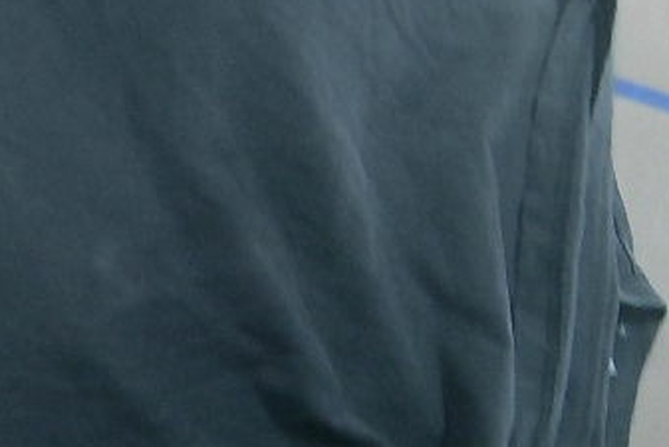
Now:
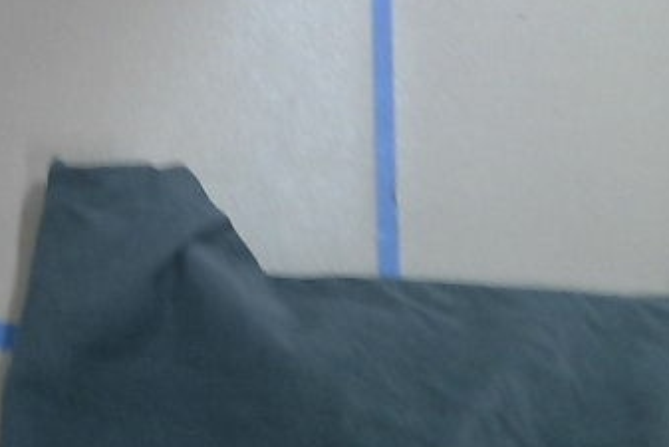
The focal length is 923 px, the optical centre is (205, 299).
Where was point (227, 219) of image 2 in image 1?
out of view
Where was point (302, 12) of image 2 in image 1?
out of view
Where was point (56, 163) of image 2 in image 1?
out of view
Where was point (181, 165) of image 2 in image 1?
out of view
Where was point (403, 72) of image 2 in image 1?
out of view
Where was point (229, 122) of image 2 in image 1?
out of view
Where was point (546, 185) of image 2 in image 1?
out of view
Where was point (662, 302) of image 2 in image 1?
out of view
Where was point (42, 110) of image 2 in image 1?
out of view
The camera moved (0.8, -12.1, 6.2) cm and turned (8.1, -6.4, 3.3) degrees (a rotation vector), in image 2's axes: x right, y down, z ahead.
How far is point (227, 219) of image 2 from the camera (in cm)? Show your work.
Match in image 1: out of view, so can't triangulate
Estimated depth: about 35.4 cm
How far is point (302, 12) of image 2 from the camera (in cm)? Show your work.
Match in image 1: out of view, so can't triangulate
Estimated depth: about 40.1 cm
